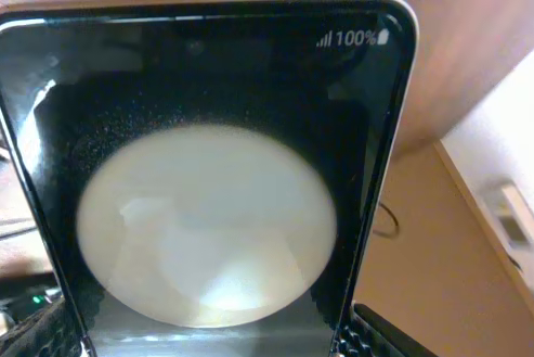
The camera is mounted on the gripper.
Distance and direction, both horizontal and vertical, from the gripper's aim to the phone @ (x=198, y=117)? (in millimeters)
2 mm to the left; 57 mm up.
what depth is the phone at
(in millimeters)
64 mm.
